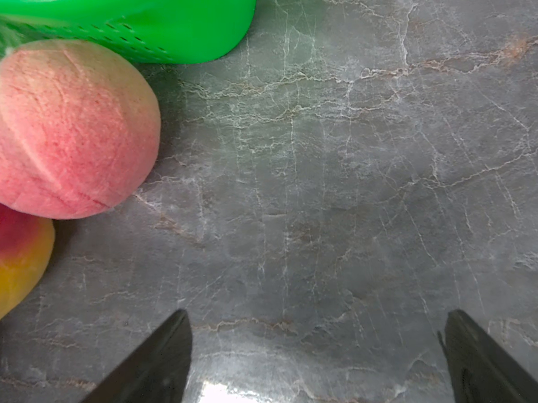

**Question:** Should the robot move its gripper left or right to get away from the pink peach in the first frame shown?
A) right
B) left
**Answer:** A

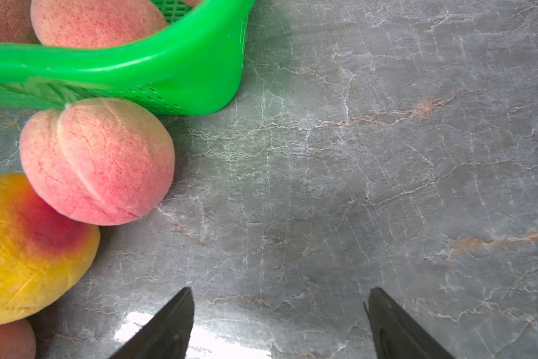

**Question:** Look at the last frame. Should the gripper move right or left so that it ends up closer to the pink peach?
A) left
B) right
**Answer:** A

